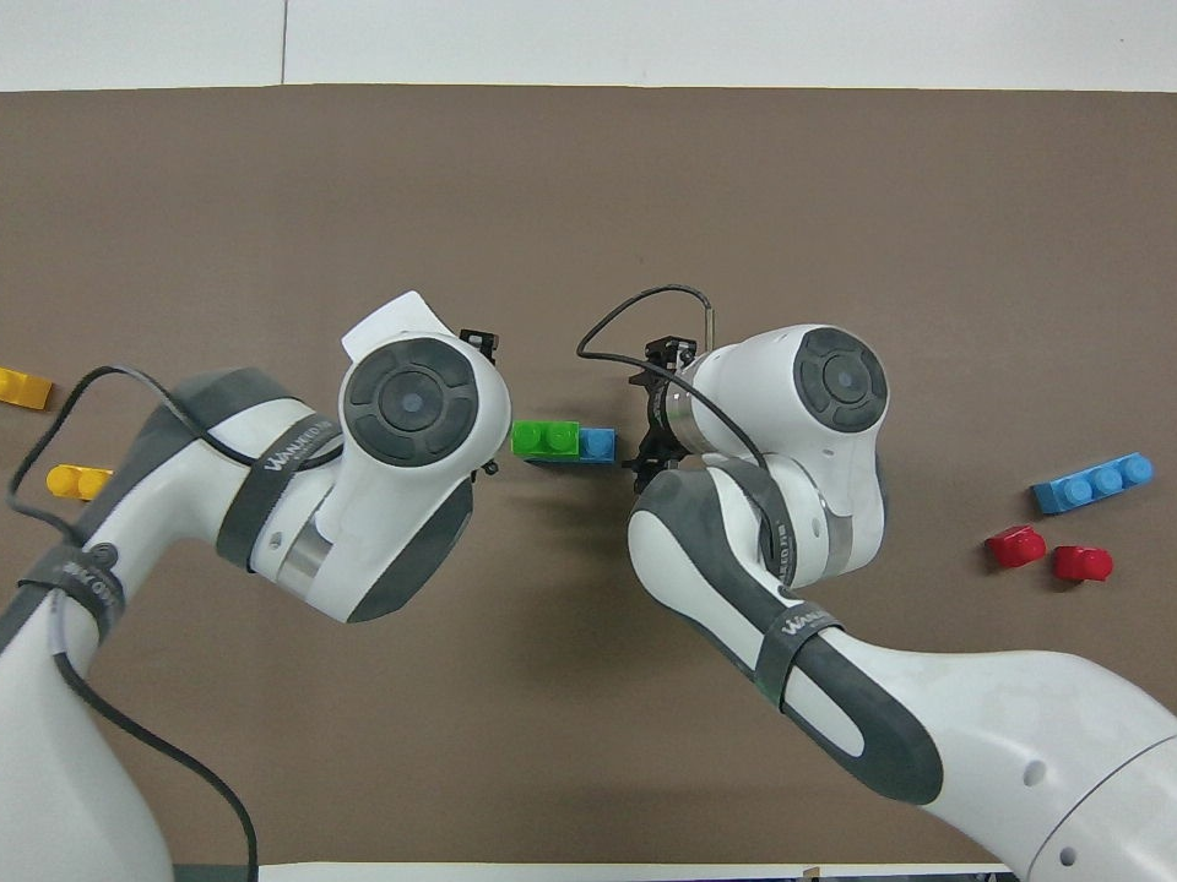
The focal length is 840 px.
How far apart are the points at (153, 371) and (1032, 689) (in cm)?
85.2
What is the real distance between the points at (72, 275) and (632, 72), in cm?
62.8
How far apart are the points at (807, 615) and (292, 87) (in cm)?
79.3
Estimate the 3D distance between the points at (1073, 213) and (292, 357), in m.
0.829
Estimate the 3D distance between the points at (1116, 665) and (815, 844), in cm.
34.8
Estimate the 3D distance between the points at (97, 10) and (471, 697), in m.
0.848
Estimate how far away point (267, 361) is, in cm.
86.3
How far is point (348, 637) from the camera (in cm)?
84.0
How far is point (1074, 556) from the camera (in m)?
0.814
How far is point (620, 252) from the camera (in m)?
0.883
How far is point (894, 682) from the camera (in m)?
0.424
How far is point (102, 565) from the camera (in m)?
0.410
